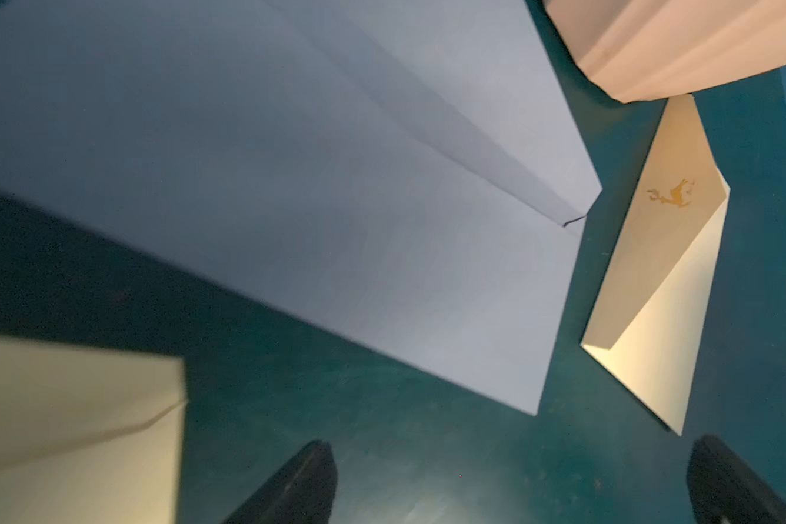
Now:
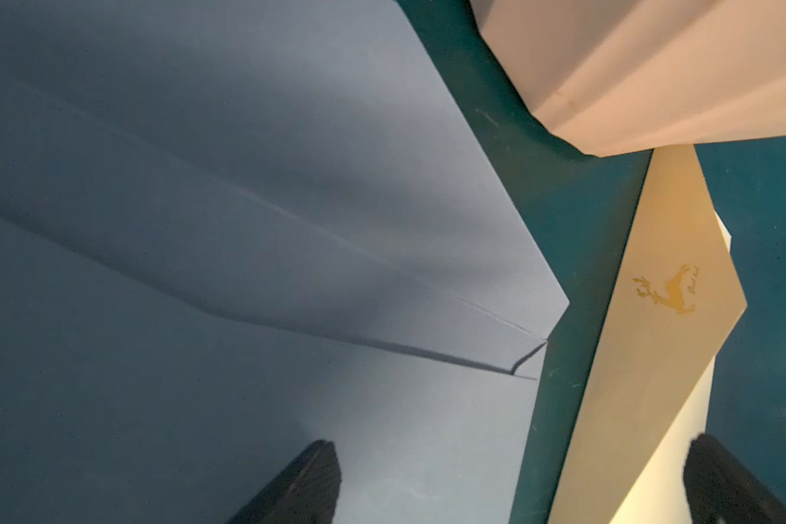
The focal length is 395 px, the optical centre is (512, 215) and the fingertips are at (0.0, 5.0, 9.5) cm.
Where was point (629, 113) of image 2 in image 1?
[641, 58]
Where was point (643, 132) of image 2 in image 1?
[655, 70]
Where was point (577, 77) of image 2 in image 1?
[609, 34]
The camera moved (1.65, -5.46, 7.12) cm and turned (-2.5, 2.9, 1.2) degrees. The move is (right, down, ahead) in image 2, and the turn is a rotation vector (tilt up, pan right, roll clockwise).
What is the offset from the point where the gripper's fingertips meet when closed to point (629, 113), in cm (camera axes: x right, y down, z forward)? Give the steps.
In image 1: (641, 58)
Lens distortion: small, but non-square pixels can throw off triangulation
Depth ≈ 13.3 cm
Right of the camera ≈ 3.9 cm
Down from the camera ≈ -3.2 cm
Offset = (right, down, depth) − fingertips = (3.9, -3.2, 13.3) − (0.0, 5.0, 9.5) = (3.9, -8.2, 3.8) cm
Between the fingers? no
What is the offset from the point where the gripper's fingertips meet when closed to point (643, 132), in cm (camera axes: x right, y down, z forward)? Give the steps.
In image 1: (655, 70)
Lens distortion: small, but non-square pixels can throw off triangulation
Depth ≈ 14.1 cm
Right of the camera ≈ 4.7 cm
Down from the camera ≈ -2.8 cm
Offset = (right, down, depth) − fingertips = (4.7, -2.8, 14.1) − (0.0, 5.0, 9.5) = (4.7, -7.8, 4.6) cm
Between the fingers? no
